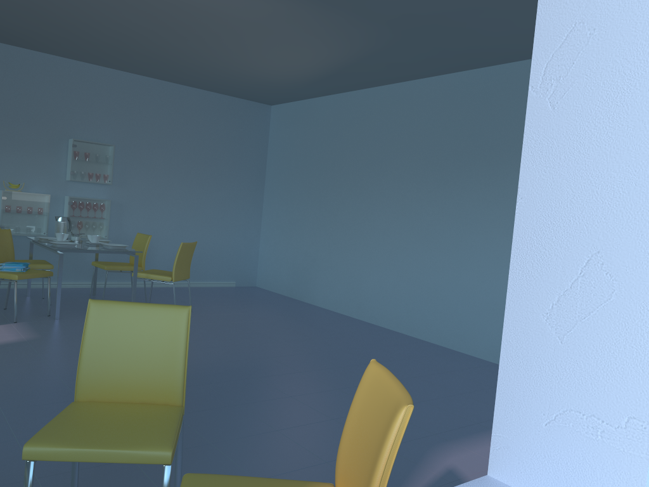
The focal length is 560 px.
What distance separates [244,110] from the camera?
746 cm

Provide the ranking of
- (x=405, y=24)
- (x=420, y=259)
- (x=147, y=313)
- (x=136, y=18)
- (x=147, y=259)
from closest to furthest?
1. (x=147, y=313)
2. (x=405, y=24)
3. (x=136, y=18)
4. (x=420, y=259)
5. (x=147, y=259)

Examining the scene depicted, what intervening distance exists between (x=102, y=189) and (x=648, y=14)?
648cm

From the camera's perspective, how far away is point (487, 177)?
4.77 metres

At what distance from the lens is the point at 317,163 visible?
22.1 feet

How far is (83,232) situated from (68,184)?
550 mm

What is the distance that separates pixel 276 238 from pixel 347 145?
1782 mm

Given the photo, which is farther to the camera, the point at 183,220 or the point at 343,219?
the point at 183,220

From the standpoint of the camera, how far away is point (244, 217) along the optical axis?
7610mm

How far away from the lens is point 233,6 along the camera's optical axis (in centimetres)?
405

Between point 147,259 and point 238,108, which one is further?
point 238,108

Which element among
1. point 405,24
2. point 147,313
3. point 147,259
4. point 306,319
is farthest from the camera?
point 147,259

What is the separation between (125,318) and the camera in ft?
6.29

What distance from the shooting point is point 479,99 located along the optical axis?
4.98m

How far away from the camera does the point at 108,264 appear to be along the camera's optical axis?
5.60m

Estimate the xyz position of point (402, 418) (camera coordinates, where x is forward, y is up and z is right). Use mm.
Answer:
(1098, -342, 152)

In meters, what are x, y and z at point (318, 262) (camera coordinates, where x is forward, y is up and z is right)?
(6.62, -0.22, -0.07)

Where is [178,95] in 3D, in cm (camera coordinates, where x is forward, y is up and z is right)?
(688, 181, -179)

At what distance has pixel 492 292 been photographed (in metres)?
4.59

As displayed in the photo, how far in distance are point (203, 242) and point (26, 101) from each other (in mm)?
2559

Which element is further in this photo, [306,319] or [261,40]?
[306,319]

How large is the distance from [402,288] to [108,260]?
3456 millimetres

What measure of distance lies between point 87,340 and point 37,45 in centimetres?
491
